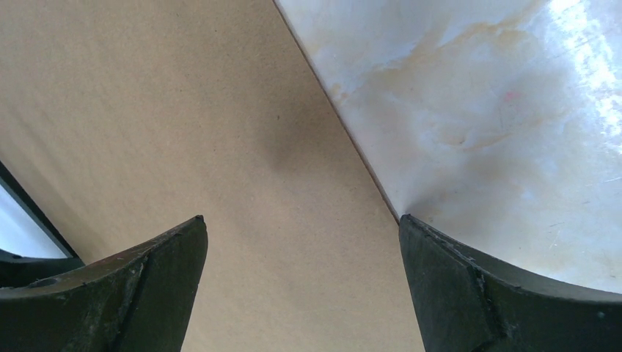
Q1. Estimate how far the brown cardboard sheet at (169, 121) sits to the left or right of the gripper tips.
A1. 3.2 inches left

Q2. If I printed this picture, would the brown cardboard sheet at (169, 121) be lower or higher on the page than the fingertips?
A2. higher

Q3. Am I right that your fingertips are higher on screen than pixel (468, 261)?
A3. yes

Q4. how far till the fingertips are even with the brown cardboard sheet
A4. 2.7 inches

